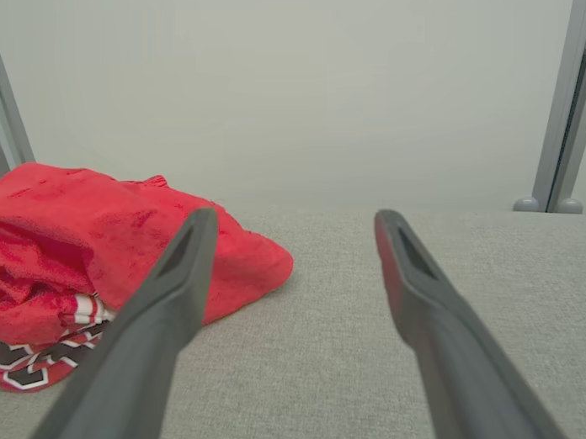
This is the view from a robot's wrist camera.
Given 10 centimeters, is the spot at pixel (22, 236) nearer the camera than that? Reply YES or NO.
NO

Which sits further from the lens, the spot at pixel (509, 163) or the spot at pixel (23, 269)? Answer in a sentence.
The spot at pixel (509, 163) is further.

Which is closer to where the photo was taken from, the spot at pixel (469, 333) or the spot at pixel (379, 76)? Answer in a sentence.
It's the spot at pixel (469, 333).

Tell me the distance from the viewpoint to the spot at pixel (194, 112). Report lengths in centimeters. Answer in a sentence.
The depth is 74.6 centimeters.

